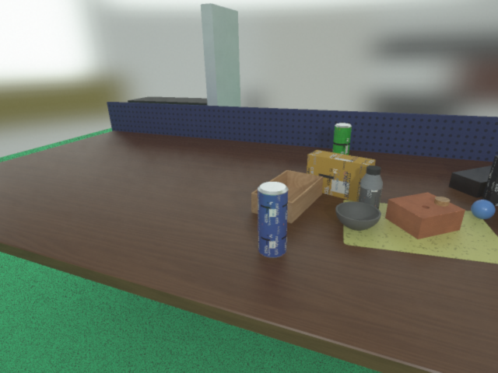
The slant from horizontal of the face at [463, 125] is 90 deg.
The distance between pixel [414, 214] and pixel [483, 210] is 181 mm.
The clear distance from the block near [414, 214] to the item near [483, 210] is 66 mm.
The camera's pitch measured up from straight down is 67 deg.
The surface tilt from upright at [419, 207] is 88 deg.
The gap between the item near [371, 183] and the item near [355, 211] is 9 mm.
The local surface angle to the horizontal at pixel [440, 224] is 90 deg.
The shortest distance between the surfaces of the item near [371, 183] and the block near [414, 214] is 19 mm.
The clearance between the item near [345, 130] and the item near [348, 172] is 187 mm.
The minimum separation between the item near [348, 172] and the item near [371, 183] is 21 mm.
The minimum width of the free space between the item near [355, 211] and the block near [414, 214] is 35 mm.
